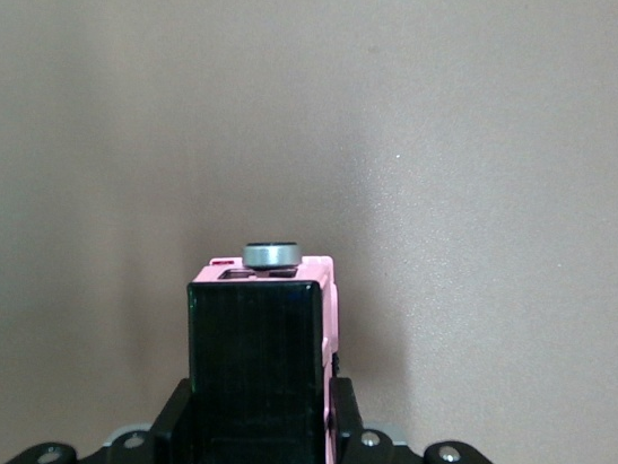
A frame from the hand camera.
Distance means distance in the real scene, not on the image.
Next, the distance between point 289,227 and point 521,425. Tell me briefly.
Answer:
Somewhere around 124 millimeters.
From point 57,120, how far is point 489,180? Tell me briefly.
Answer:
The distance is about 189 millimeters.
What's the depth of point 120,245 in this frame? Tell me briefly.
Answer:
Estimated at 188 millimeters.
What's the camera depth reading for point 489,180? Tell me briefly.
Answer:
Looks like 181 millimeters.
